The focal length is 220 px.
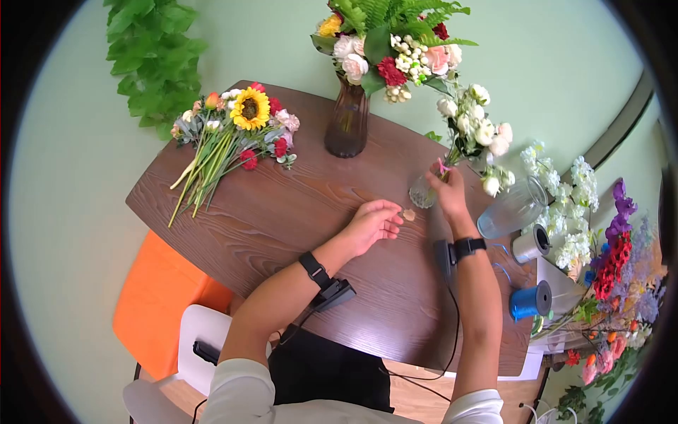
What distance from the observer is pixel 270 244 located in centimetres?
39.6

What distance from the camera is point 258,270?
14.59 inches

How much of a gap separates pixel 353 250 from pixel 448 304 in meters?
0.249

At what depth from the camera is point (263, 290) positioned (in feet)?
0.975

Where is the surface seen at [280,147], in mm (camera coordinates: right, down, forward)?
(-132, -139, 427)

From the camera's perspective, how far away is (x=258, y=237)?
40.1 cm

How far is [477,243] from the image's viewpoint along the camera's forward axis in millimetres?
331

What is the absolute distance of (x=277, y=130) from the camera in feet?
1.471

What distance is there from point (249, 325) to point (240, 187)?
292mm

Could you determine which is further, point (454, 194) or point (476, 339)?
point (454, 194)

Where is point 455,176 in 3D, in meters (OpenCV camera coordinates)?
(0.217, -0.073, 0.377)

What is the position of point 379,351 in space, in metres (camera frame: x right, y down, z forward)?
(0.065, 0.246, 0.331)

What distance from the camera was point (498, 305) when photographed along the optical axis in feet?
0.883

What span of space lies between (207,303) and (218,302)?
0.151ft

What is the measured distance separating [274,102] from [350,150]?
208 millimetres

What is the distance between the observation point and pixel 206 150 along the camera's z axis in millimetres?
413

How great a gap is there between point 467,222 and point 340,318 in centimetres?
28.4

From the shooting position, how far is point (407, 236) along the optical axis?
1.456 feet

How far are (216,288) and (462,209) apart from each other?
0.795m

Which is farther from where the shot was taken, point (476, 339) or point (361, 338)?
point (361, 338)
